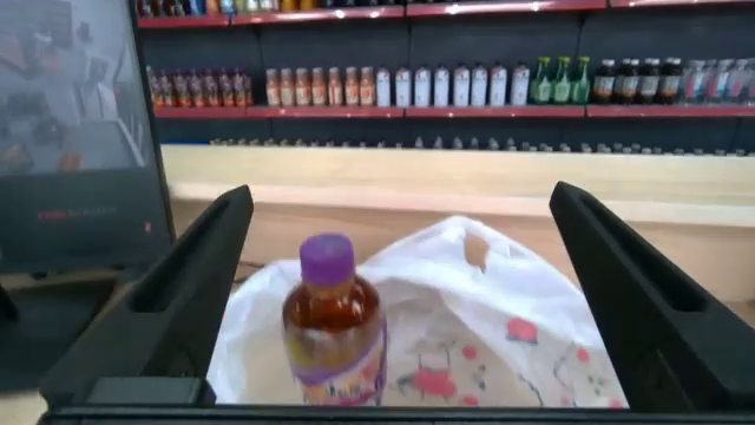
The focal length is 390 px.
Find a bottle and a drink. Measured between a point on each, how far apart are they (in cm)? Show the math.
Bottle: at (562, 84), depth: about 162.9 cm
Drink: at (520, 80), depth: about 166.4 cm
Difference across the image: about 16.4 cm
Depth difference = 166.4 - 162.9 = 3.5 cm
Total distance = sqrt(difference across the image^2 + depth difference^2) = sqrt(16.4^2 + 3.5^2) = 16.8 cm
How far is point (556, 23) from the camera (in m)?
1.69
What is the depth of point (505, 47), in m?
1.77
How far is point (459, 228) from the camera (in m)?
0.33
